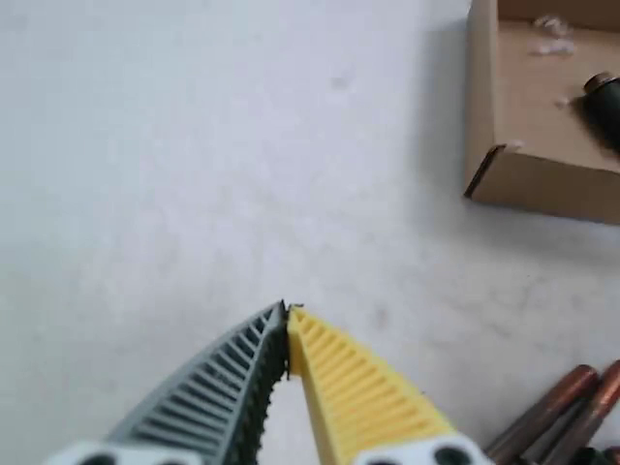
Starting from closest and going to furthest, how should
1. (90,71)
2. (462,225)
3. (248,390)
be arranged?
(248,390), (462,225), (90,71)

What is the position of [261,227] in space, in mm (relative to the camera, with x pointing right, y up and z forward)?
(-26, 3, 230)

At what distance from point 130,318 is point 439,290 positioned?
148 mm

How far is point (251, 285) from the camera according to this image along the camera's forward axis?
0.215 m

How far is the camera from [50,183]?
24.6 cm

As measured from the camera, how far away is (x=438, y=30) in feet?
0.977

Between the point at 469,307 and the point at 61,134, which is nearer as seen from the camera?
the point at 469,307

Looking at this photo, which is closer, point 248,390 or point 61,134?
point 248,390

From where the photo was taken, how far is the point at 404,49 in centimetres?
29.0

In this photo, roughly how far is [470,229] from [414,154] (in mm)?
54

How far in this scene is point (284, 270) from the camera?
0.218 meters

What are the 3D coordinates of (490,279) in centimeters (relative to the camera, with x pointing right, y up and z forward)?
(8.8, -2.2, 21.4)

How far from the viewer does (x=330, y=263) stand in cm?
22.0

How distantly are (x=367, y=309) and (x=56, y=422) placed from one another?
14.4 centimetres

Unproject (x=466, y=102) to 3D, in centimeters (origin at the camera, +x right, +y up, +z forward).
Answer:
(9.3, 7.9, 26.4)

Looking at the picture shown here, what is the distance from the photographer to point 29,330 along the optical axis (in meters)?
0.206

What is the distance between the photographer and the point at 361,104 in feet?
0.883

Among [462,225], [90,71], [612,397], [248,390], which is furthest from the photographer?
[90,71]

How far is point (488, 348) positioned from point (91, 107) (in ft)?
0.866

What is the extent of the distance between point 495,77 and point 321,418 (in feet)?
0.622

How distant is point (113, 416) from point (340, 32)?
0.865ft

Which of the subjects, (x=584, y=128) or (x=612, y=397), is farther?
(x=584, y=128)

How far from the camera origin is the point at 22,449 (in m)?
0.181
